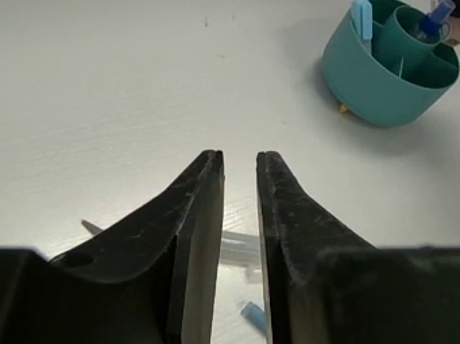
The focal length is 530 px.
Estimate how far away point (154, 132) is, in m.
0.507
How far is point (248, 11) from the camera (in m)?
0.679
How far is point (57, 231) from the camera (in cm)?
41.3
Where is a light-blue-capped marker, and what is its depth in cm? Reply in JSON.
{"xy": [360, 7], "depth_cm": 58.7}
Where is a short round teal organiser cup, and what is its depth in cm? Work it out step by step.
Location: (387, 84)
Opposite edges: (343, 19), (430, 106)
Apparent size = √((430 − 343)² + (106 − 19)²) = 123 px
Physical size ≈ 13.8 cm
Depth = focal length × physical size / apparent size = 530 × 13.8 / 123 = 59.5 cm
